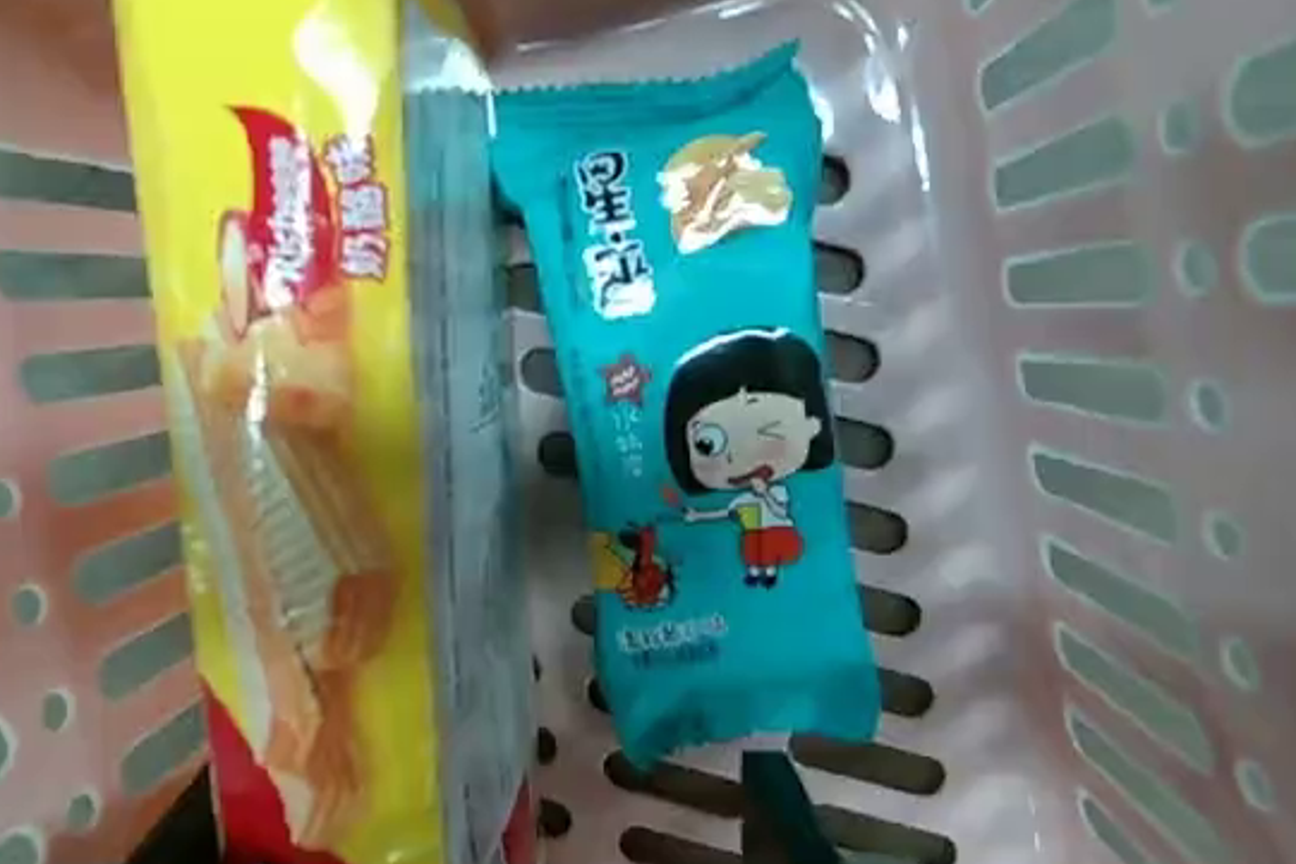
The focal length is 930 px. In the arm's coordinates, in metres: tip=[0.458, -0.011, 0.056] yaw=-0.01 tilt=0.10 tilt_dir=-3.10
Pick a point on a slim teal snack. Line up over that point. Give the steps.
Slim teal snack: at (662, 195)
Where the gripper would land: (505, 769)
Offset right in the image ≈ 0.026 m
Offset up in the image ≈ 0.096 m
Image right, in the arm's axes = (cos(yaw), sin(yaw)) = (cos(-0.01), sin(-0.01)) = (1.000, -0.010)
Image up, in the arm's axes = (-sin(yaw), cos(yaw)) = (0.010, 1.000)
Move = offset right × image right + offset up × image up = 0.026 × (1.000, -0.010) + 0.096 × (0.010, 1.000) = (0.027, 0.096) m
Target = tip + move = (0.458, -0.011) + (0.027, 0.096) = (0.485, 0.085) m
Length of the move = √(0.027² + 0.096²) = 0.100 m
Lined up before the move (within 0.02 m)? 0.100 ≥ 0.02, so no
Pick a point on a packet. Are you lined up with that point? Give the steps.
Packet: at (348, 525)
Where the gripper would land: (505, 769)
Offset right in the image ≈ -0.010 m
Offset up in the image ≈ 0.052 m
Image right, in the arm's axes = (cos(yaw), sin(yaw)) = (cos(-0.01), sin(-0.01)) = (1.000, -0.010)
Image up, in the arm's axes = (-sin(yaw), cos(yaw)) = (0.010, 1.000)
Move = offset right × image right + offset up × image up = -0.010 × (1.000, -0.010) + 0.052 × (0.010, 1.000) = (-0.009, 0.052) m
Target = tip + move = (0.458, -0.011) + (-0.009, 0.052) = (0.449, 0.041) m
Length of the move = √((-0.009)² + 0.052²) = 0.053 m
Lined up (within 0.02 m)? 0.053 ≥ 0.02, so no
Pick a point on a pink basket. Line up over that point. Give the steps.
Pink basket: at (1062, 58)
Where the gripper would land: (505, 769)
Offset right in the image ≈ 0.083 m
Offset up in the image ≈ 0.112 m
Image right, in the arm's axes = (cos(yaw), sin(yaw)) = (cos(-0.01), sin(-0.01)) = (1.000, -0.010)
Image up, in the arm's axes = (-sin(yaw), cos(yaw)) = (0.010, 1.000)
Move = offset right × image right + offset up × image up = 0.083 × (1.000, -0.010) + 0.112 × (0.010, 1.000) = (0.084, 0.111) m
Target = tip + move = (0.458, -0.011) + (0.084, 0.111) = (0.542, 0.100) m
Length of the move = √(0.084² + 0.111²) = 0.139 m
Lined up before the move (within 0.02 m)? 0.139 ≥ 0.02, so no
